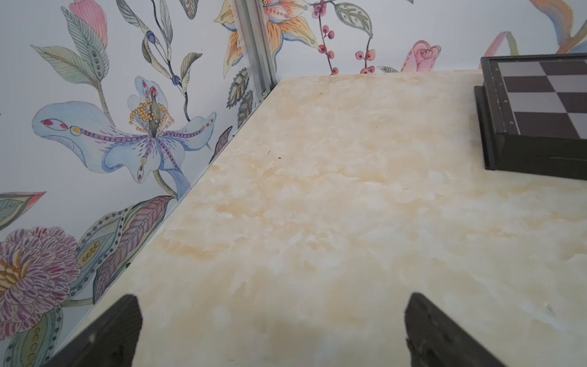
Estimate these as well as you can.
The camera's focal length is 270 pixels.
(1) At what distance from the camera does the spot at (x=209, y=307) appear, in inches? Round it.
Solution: 8 inches.
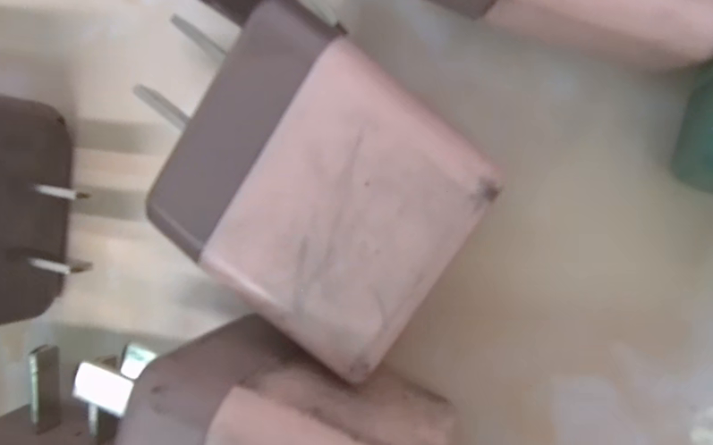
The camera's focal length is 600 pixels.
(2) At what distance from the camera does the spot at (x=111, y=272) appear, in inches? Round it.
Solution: 5 inches.
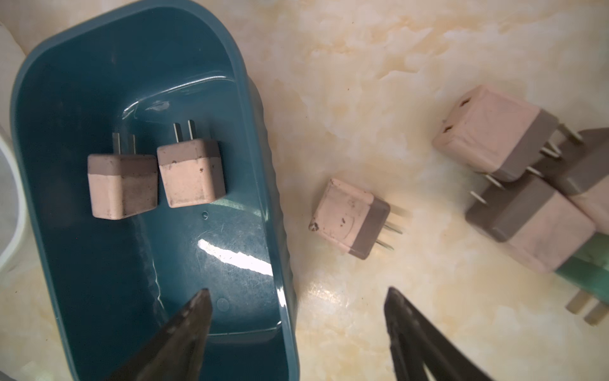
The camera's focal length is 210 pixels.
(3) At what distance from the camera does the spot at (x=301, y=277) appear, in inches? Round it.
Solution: 8 inches.
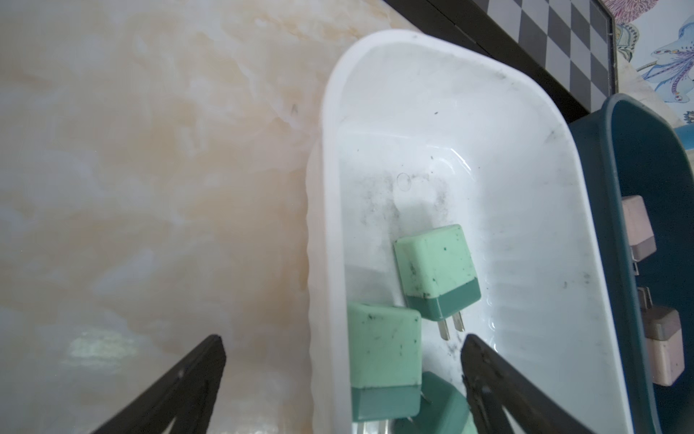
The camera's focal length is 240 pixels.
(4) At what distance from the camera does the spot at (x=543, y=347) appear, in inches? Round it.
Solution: 6 inches.
